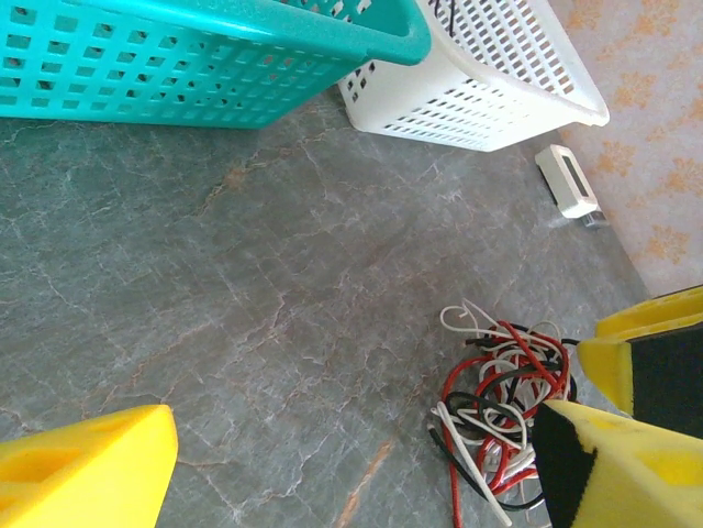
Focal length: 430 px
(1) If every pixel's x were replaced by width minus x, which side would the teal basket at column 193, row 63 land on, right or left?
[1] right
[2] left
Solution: [1]
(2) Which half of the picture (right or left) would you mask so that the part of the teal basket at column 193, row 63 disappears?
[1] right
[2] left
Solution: [2]
